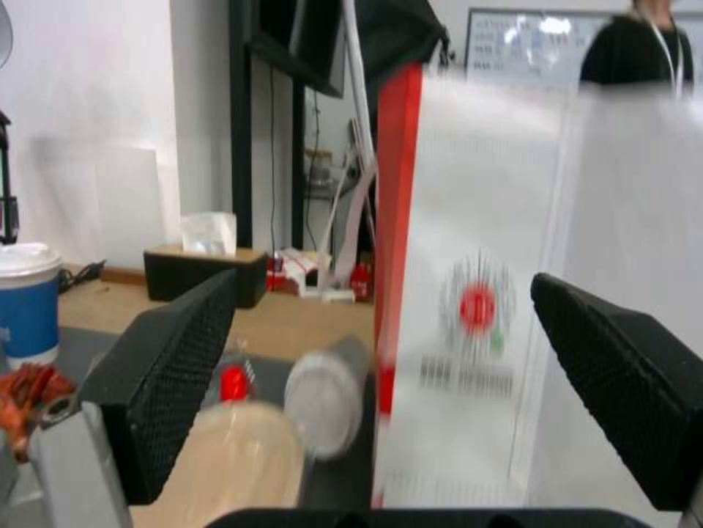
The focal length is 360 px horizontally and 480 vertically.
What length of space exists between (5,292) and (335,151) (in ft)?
6.93

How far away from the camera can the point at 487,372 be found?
8.00 inches

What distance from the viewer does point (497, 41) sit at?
2202 millimetres

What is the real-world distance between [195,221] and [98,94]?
31.8 cm

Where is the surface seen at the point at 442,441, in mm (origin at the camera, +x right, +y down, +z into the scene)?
(54, 80, 213)

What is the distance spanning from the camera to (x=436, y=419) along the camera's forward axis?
0.21 meters

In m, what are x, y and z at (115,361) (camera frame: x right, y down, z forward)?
(-0.051, 0.015, 0.075)

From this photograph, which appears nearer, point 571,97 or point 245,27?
point 571,97

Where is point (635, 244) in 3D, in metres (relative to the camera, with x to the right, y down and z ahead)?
(0.141, -0.008, 0.173)

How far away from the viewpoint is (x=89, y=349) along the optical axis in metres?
0.55

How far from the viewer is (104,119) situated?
78.1 centimetres

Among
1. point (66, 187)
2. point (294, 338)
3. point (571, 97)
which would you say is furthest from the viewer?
point (66, 187)

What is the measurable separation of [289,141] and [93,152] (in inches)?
24.63

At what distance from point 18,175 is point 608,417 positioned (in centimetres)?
116.9

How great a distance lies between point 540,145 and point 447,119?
4.8 cm

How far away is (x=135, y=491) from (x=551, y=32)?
2.67 m

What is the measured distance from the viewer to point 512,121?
0.577 ft

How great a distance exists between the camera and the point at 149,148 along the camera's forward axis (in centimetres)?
72.4

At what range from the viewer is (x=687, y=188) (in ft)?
0.53

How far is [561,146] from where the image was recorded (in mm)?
175

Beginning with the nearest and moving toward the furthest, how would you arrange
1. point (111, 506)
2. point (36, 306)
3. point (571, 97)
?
point (111, 506)
point (571, 97)
point (36, 306)

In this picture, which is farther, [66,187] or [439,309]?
[66,187]

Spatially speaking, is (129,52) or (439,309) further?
(129,52)
